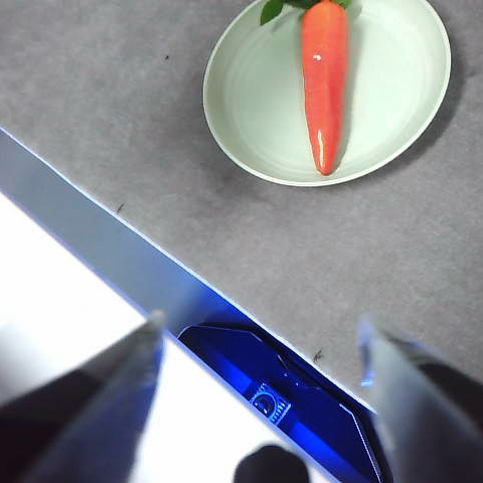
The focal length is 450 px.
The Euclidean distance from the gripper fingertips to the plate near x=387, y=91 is 11.5 in.
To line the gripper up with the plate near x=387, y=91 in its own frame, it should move 3.9 in right and 2.0 in up.
